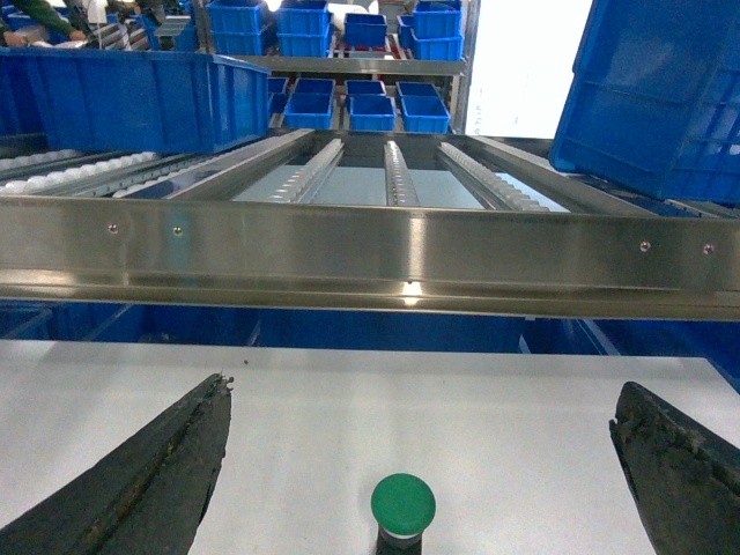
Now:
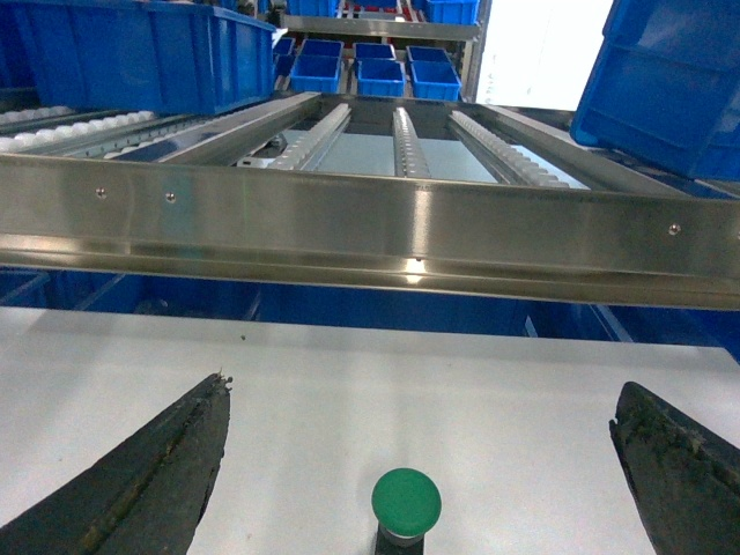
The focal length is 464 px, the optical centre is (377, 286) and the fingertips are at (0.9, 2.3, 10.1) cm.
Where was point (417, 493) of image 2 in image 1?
[414, 495]
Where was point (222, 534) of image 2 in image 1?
[228, 546]
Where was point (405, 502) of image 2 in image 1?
[402, 503]
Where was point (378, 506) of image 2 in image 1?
[376, 509]
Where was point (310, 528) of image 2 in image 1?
[312, 538]
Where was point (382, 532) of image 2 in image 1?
[381, 536]
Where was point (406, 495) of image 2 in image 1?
[403, 497]
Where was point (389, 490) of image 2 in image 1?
[387, 494]
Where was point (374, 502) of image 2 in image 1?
[373, 505]
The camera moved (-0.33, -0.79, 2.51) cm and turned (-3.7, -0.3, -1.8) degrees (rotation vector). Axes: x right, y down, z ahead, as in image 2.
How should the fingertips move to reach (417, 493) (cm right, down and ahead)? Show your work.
Match in image 1: (414, 495)
Lens distortion: small
With the camera's turn undone = (414, 495) rotated by (3.7, 0.3, 1.8) degrees = (409, 461)
Parallax in y = 461 − 493 = -32 px
Pixels from centre = 461 − 286 = 175 px
Depth = (focal length × move down − pixels from centre × move ahead) / parallax = (464 × (-0.79) − 175 × 2.51) / (-32) = (-366.56 − 439.25) / (-32) = -805.81 / (-32) = 25.2 cm
Right of the camera = (x − centre x) × depth / focal length = (417 − 377) × 25.2 / 464 = 2.2 cm
Down from the camera = (y − centre y) × depth / focal length = (493 − 286) × 25.2 / 464 = 11.2 cm
Offset = (right, down, depth) − fingertips = (2.2, 11.2, 25.2) − (0.9, 2.3, 10.1) = (1.3, 8.9, 15.1) cm
Would the fingertips close on that exact spot? no
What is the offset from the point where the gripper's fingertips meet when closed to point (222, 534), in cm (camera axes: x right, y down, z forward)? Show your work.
Match in image 1: (228, 546)
Lens distortion: small
With the camera's turn undone = (228, 546) rotated by (3.7, 0.3, 1.8) degrees = (228, 503)
Parallax in y = 503 − 534 = -31 px
Pixels from centre = 503 − 286 = 217 px
Depth = (focal length × move down − pixels from centre × move ahead) / parallax = (464 × (-0.79) − 217 × 2.51) / (-31) = (-366.56 − 544.67) / (-31) = -911.23 / (-31) = 29.4 cm
Right of the camera ≈ -9.9 cm
Down from the camera ≈ 15.9 cm
Offset = (right, down, depth) − fingertips = (-9.9, 15.9, 29.4) − (0.9, 2.3, 10.1) = (-10.8, 13.6, 19.3) cm
Would the fingertips close on that exact spot? no
